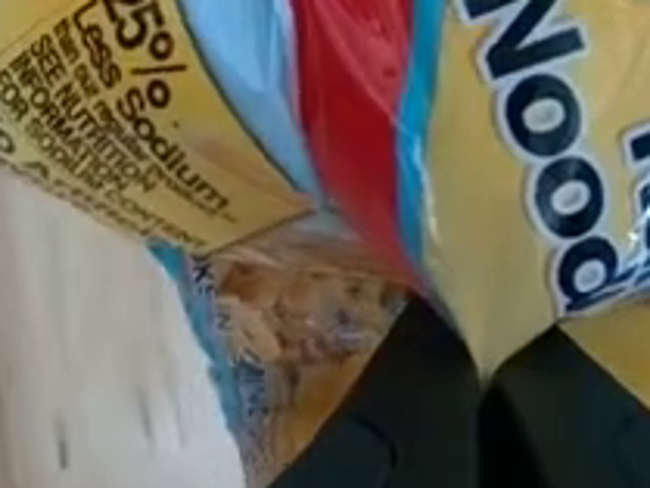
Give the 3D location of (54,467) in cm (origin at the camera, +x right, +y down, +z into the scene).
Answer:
(-8.1, 6.7, 31.1)

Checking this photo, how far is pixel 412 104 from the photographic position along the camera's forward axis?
0.298 feet

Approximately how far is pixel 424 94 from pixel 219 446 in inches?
10.04

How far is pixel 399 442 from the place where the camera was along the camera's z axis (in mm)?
71

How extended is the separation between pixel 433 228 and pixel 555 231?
0.012m

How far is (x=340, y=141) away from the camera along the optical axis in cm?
9.4

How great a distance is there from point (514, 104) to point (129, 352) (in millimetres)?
259

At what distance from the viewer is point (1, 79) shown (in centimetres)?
9.9

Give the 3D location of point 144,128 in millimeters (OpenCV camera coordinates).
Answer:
(-18, -11, 99)

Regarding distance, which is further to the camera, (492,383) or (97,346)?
(97,346)

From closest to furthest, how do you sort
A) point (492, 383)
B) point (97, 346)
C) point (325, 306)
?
point (492, 383) → point (325, 306) → point (97, 346)

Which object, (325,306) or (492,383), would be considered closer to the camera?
(492,383)

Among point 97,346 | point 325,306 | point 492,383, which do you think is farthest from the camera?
point 97,346

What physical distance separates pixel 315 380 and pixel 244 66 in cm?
3.5

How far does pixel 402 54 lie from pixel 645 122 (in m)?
0.024

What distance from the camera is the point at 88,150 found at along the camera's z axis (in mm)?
101

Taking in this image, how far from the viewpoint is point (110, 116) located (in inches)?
3.89

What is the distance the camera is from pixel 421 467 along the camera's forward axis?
0.068 meters

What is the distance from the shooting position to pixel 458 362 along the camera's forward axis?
0.087 m

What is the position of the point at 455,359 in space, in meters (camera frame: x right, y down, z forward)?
(0.011, 0.010, 0.088)

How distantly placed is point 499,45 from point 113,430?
0.841 feet

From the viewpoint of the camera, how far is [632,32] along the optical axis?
9.1 centimetres

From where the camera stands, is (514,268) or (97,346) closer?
(514,268)
